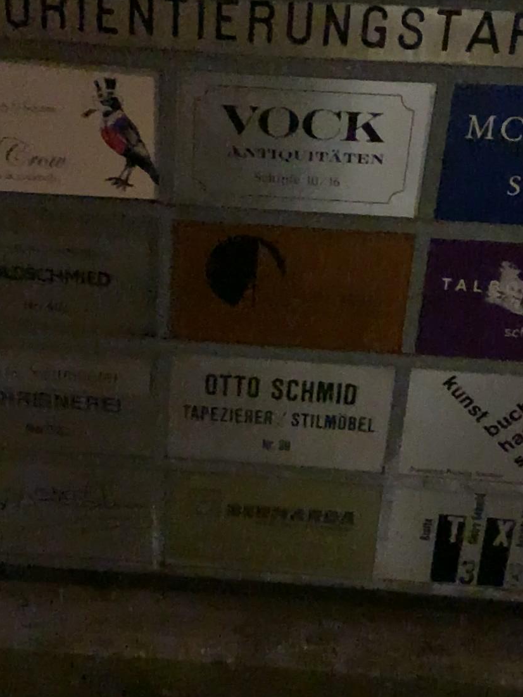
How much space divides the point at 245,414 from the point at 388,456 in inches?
8.8

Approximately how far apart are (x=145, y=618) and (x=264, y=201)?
0.72 metres

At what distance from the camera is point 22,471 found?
5.13 feet

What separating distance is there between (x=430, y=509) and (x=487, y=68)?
2.20 ft

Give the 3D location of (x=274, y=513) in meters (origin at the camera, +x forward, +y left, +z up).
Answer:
(1.58, -0.02, -0.26)

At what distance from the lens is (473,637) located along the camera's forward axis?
1.64 meters

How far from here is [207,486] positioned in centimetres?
156

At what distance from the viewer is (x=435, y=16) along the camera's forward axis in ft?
4.08

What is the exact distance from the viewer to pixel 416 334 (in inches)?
56.4

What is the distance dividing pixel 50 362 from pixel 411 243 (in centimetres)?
55

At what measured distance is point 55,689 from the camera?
1631 millimetres

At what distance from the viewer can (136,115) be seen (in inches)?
51.9

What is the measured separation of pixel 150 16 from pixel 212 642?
94cm

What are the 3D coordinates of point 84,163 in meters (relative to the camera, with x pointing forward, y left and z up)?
(1.35, 0.24, 0.25)

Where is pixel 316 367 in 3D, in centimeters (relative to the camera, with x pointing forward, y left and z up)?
(146, -8, -3)

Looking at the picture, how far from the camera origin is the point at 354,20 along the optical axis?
1.25m

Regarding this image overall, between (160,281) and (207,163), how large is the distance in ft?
0.61

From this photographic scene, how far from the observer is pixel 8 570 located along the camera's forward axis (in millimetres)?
1683
